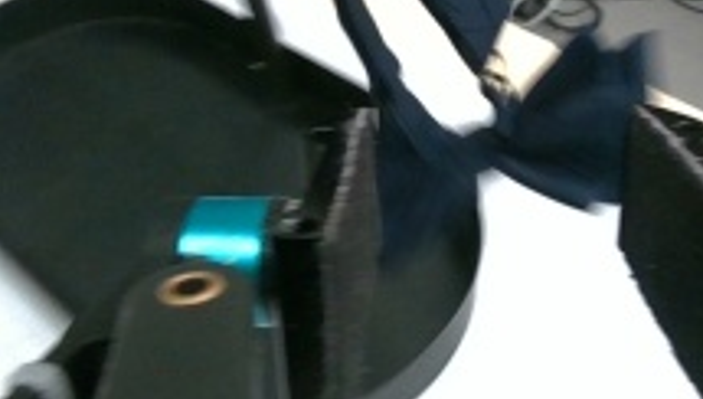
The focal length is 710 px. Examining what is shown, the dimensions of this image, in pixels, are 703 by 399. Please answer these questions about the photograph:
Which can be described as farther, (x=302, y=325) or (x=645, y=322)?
(x=645, y=322)

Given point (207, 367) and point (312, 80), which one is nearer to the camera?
point (207, 367)

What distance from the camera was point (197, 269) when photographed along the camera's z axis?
0.236ft

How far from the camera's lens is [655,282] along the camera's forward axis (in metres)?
0.095

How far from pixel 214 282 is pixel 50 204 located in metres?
0.291

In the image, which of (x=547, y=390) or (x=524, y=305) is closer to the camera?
(x=547, y=390)

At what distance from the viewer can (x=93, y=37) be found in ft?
1.334

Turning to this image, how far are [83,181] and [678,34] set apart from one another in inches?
52.30

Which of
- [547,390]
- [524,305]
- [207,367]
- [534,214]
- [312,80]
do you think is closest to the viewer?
[207,367]

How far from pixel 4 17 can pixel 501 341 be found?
12.11 inches

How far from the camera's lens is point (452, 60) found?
15.26 inches

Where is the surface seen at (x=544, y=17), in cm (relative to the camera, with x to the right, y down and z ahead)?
(40.3, -37.8, 142.5)

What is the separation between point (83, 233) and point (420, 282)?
0.148 meters

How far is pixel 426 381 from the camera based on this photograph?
261 millimetres

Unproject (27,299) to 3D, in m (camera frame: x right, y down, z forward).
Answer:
(-0.129, 0.039, 0.306)

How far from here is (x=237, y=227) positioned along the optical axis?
0.264 ft

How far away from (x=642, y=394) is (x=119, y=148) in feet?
0.841

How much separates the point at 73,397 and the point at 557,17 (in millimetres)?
1482

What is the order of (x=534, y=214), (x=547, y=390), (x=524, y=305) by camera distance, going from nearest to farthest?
(x=547, y=390), (x=524, y=305), (x=534, y=214)

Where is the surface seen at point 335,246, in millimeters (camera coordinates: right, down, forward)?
(-1, 5, 74)

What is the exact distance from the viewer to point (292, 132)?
1.148ft

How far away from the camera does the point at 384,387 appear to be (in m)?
0.241

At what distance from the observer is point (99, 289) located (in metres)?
0.305
